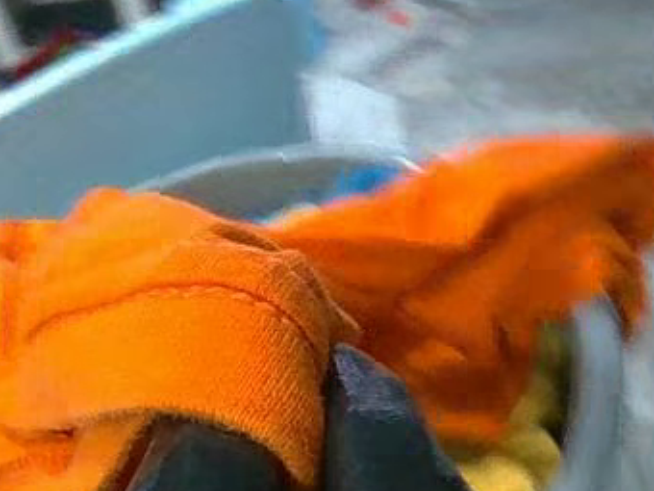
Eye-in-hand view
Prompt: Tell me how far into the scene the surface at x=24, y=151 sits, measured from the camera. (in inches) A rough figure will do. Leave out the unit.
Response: 19

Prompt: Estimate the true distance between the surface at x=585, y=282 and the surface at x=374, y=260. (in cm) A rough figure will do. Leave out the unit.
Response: 9

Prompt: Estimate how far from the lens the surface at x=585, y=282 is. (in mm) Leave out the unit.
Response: 347

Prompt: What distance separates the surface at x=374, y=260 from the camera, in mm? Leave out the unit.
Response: 338

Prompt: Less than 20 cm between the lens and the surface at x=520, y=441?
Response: No.

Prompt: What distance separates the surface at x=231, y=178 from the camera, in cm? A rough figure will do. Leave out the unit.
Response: 50

